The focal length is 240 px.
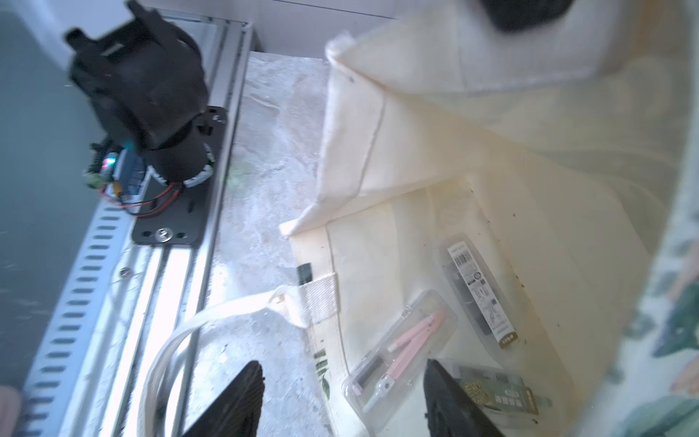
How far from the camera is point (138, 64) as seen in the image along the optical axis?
7.94 inches

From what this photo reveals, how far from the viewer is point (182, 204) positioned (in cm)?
29.7

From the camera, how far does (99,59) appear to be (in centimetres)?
18.2

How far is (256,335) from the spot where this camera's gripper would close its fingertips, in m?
0.191

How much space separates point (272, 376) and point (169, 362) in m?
0.100

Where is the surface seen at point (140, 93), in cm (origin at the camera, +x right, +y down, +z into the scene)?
(-16.5, -10.4, 20.2)

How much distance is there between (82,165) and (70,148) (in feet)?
0.107

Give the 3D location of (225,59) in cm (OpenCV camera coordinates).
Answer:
(-19.5, -26.8, 41.8)

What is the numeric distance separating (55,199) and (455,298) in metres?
0.485

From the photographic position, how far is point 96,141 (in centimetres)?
32.2

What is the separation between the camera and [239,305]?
26.2 centimetres

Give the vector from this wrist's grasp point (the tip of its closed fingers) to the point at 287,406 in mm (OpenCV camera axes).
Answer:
(-51, 108, 139)

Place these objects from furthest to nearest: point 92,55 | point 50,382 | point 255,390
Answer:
point 50,382
point 92,55
point 255,390

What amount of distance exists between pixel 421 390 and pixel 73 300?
36.5cm

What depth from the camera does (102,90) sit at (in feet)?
0.620

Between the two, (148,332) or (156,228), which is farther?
(156,228)

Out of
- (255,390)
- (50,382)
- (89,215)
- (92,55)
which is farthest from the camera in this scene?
(89,215)

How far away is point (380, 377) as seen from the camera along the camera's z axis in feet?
0.830

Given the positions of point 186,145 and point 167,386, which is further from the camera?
point 186,145

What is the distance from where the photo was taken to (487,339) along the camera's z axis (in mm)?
284

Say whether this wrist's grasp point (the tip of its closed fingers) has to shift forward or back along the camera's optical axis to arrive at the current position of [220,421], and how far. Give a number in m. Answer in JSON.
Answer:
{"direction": "back", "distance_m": 0.030}

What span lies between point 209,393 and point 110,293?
0.468ft

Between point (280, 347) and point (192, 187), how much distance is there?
21.2 centimetres

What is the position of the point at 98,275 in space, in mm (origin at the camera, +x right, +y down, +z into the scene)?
(-255, 46, 258)

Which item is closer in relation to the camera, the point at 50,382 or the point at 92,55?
the point at 92,55

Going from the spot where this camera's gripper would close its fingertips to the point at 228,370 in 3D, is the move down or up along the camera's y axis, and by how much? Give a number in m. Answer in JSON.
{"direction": "down", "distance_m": 0.079}

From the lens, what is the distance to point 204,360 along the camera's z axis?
0.242m
